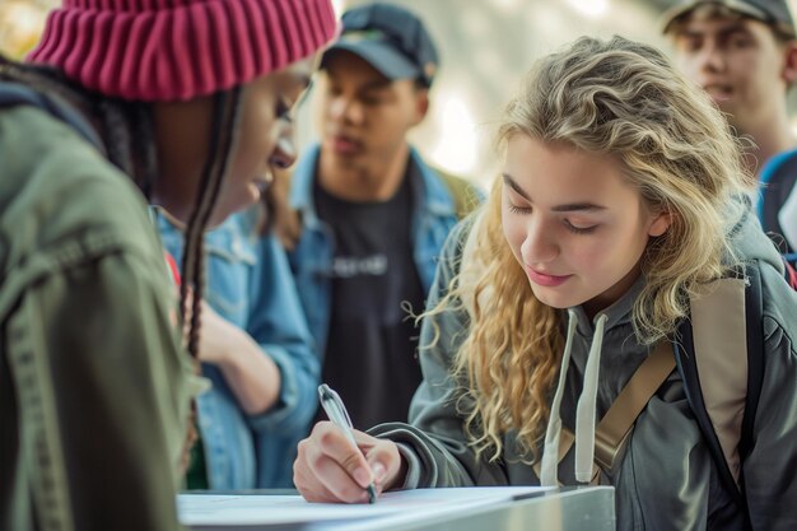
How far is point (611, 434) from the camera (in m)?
1.264
